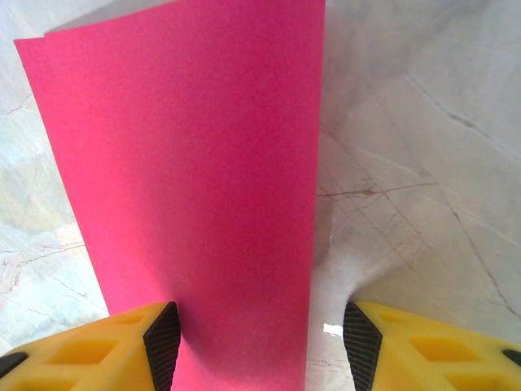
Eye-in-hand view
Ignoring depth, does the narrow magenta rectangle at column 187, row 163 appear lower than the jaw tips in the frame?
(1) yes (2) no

2

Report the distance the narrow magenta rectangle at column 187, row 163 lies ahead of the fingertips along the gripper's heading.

1.1 cm

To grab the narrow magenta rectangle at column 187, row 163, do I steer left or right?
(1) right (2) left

2

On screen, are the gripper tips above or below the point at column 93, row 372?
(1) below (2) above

2

